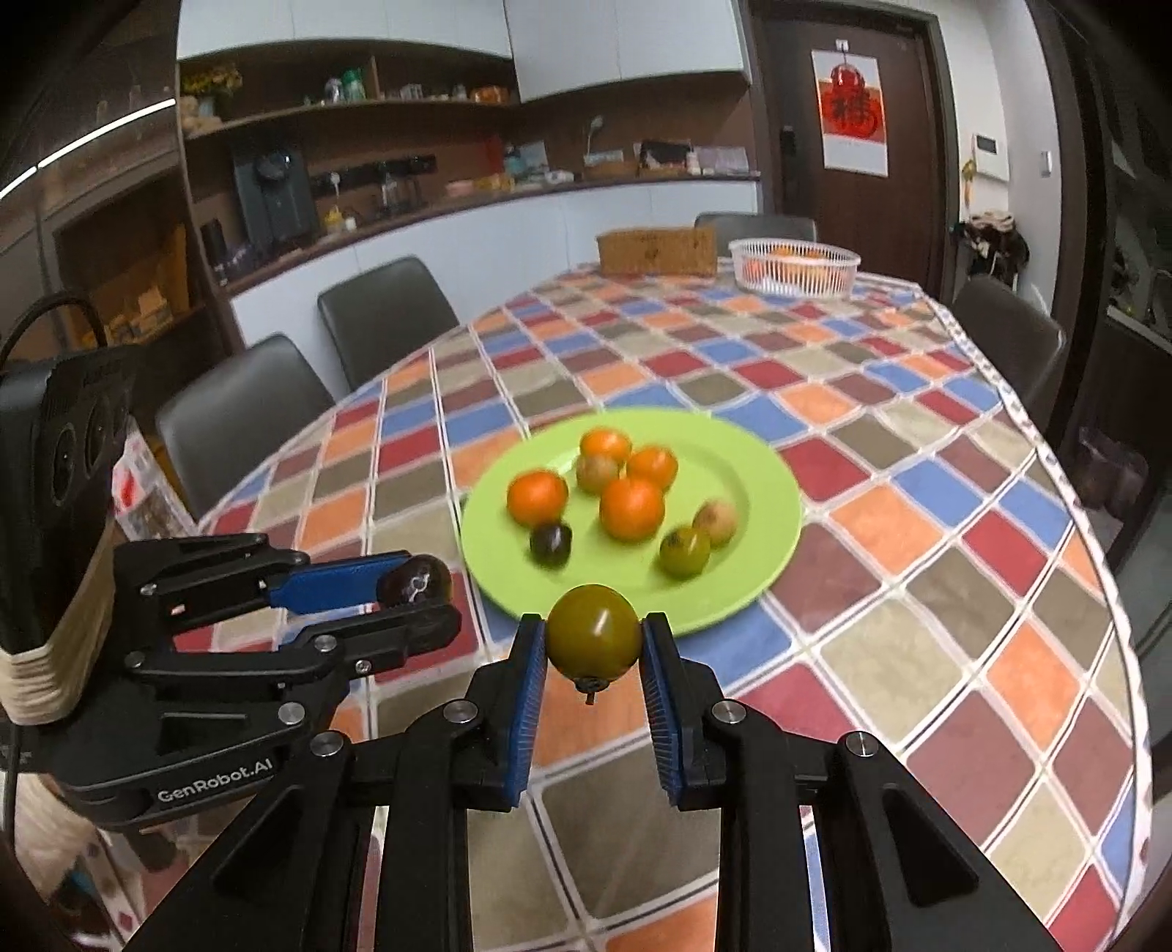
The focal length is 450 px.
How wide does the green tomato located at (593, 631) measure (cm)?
2.7
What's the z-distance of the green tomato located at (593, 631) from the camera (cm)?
11.1
